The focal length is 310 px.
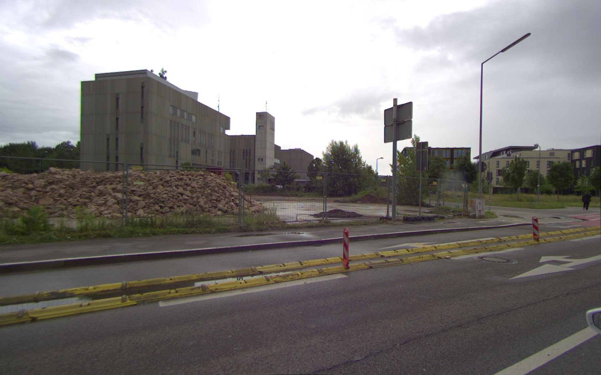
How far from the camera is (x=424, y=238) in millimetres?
9645

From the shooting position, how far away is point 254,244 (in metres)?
8.00

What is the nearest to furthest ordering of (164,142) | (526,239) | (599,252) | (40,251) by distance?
(40,251), (599,252), (526,239), (164,142)

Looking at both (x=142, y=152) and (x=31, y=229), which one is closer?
(x=31, y=229)

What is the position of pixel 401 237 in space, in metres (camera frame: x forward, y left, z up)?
(9.77, -3.14, -1.46)

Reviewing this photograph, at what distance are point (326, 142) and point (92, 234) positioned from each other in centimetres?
4297

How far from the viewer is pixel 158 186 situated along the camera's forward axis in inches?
613

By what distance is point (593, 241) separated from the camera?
29.8 ft

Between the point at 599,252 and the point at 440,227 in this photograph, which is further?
the point at 440,227

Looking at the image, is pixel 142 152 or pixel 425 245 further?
pixel 142 152

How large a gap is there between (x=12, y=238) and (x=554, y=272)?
38.1 feet

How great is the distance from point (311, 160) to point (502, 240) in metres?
49.3

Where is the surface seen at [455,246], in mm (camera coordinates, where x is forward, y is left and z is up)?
(8302, -4126, -1467)

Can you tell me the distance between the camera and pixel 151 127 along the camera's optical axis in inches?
2634

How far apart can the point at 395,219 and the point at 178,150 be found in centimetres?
7313

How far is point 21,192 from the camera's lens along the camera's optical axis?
14.3 m

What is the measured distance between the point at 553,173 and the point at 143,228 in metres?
66.9

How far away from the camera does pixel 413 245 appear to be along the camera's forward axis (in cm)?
792

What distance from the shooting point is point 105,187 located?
1468 centimetres

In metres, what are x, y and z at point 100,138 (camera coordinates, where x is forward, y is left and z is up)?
(68.30, 44.81, 10.86)

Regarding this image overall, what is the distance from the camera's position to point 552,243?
8.74m

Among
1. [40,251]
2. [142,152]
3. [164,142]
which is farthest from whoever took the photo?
[164,142]

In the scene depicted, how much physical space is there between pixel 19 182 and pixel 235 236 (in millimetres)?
13391
